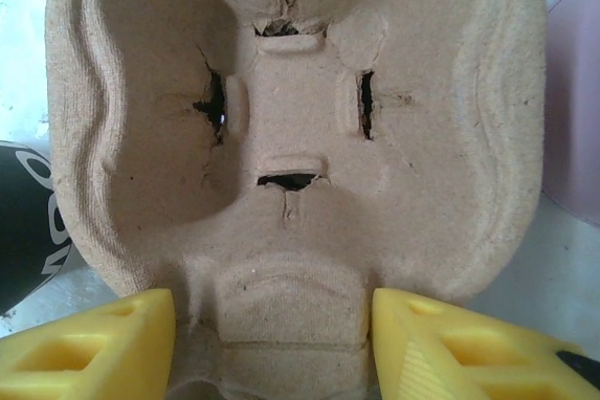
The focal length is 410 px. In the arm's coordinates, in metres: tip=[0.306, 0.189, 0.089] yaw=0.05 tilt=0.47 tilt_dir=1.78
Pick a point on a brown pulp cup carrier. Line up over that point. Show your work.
Brown pulp cup carrier: at (295, 85)
Spot straight below the gripper: (274, 310)
Gap right in the picture ≈ 0.004 m
Gap up in the picture ≈ 0.057 m
Picture right, in the arm's axes = (cos(yaw), sin(yaw)) = (cos(0.05), sin(0.05)) = (0.999, 0.050)
Picture up, in the arm's axes = (-sin(yaw), cos(yaw)) = (-0.050, 0.999)
Move = gap right × picture right + gap up × picture up = 0.004 × (0.999, 0.050) + 0.057 × (-0.050, 0.999) = (0.001, 0.057) m
Goal = tip + move = (0.306, 0.189) + (0.001, 0.057) = (0.307, 0.246) m
Distance to move = √(0.001² + 0.057²) = 0.057 m
Lined up before moving (within 0.02 m)? 0.057 ≥ 0.02, so no
